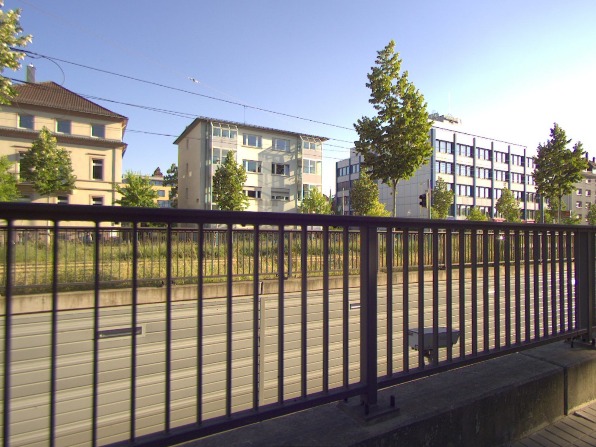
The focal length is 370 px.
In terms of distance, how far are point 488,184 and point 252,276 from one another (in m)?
69.6

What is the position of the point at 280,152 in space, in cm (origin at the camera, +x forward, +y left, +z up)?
(4607, 214, 852)

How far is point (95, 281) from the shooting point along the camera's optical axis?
640 cm

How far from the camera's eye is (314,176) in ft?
154

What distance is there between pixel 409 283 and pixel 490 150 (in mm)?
67342

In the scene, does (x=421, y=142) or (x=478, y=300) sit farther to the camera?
(x=421, y=142)

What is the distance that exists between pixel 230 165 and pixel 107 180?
19.8m

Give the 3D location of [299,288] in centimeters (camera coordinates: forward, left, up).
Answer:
(763, -4, -130)

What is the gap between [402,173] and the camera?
1044cm

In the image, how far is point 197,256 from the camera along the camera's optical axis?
1666 cm

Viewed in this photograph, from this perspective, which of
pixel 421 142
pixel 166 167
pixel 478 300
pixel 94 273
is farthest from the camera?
pixel 166 167

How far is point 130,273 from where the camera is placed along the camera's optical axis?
22.9ft

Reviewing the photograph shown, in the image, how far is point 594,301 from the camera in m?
3.29

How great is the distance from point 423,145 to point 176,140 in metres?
46.7

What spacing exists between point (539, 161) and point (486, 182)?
55.3 m

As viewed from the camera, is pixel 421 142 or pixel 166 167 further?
pixel 166 167

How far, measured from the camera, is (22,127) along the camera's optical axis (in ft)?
108

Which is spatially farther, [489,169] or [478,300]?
[489,169]

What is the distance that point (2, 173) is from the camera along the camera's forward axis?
27.8 m

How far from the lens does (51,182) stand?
1847 cm

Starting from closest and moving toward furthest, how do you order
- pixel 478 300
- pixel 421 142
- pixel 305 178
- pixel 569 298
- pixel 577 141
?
pixel 569 298
pixel 478 300
pixel 421 142
pixel 577 141
pixel 305 178

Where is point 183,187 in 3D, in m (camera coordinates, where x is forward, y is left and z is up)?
(47.32, 14.74, 4.40)

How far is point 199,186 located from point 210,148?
4.24 m
